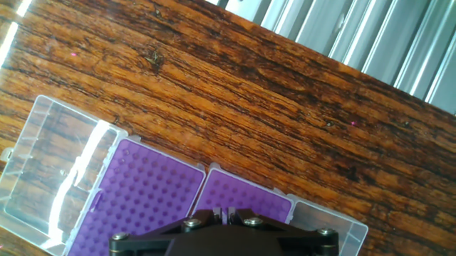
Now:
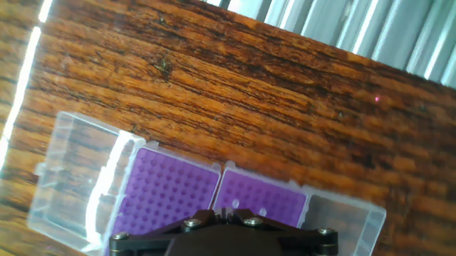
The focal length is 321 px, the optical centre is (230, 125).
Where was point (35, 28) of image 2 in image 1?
[20, 6]
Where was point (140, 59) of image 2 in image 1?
[131, 49]
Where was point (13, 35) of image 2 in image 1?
out of view
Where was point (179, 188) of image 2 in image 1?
[160, 186]
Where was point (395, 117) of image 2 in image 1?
[381, 131]
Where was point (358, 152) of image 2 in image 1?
[343, 163]
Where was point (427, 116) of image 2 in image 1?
[411, 133]
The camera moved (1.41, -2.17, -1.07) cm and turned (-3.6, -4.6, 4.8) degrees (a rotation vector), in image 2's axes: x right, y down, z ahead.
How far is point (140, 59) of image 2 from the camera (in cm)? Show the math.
Match in image 1: (131, 49)
Lens distortion: small
Corrected for the turn = (131, 49) rotated by (3.6, 4.6, -4.8) degrees = (150, 37)
Disparity in y = 37 - 59 = -22 px
Pixels from centre = 37 - 125 = -88 px
Depth = (focal length · move down - pixels from centre · move ahead) / disparity = (321 · (-2.17) - (-88) · (-1.07)) / (-22) = (-696.57 - 94.16) / (-22) = -790.73 / (-22) = 35.9 cm
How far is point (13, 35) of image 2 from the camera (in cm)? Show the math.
Match in image 1: out of view, so can't triangulate
Estimated depth ≈ 36.3 cm
